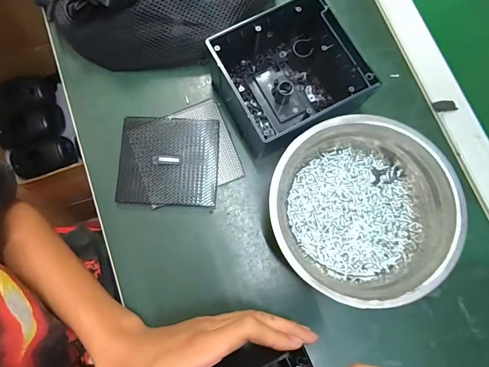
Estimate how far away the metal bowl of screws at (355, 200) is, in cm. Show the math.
Edge pixels: (268, 211), (467, 211)
Physical size: about 19.8 cm
Size in pixels = 467 - 268 = 199 px
Focal length: about 330 px
Distance from the camera = focal length * physical size / size in pixels = 330 * 19.8 / 199 = 32.8 cm
